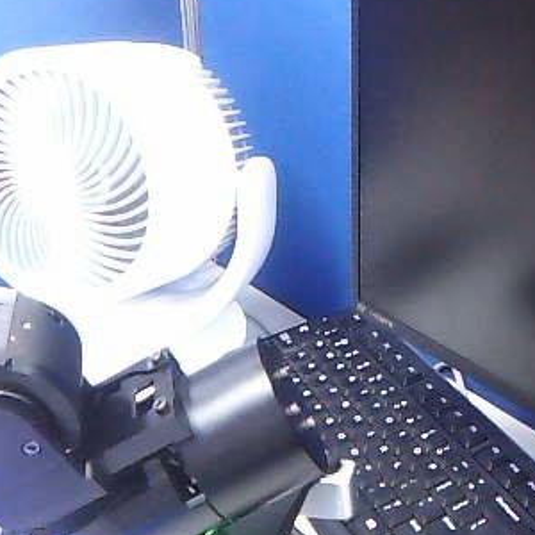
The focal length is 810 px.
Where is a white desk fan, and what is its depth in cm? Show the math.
Position in the image: (104, 170)
Endpoints: (0, 276), (241, 124)
Span in pixels = sqrt((241 - 0)^2 + (276 - 124)^2) = 285 px
Physical span: about 22.4 cm
Depth = focal length * physical span / span in pixels = 810 * 22.4 / 285 = 63.7 cm
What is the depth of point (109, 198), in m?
0.594
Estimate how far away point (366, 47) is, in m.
0.449
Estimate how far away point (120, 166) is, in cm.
58.3
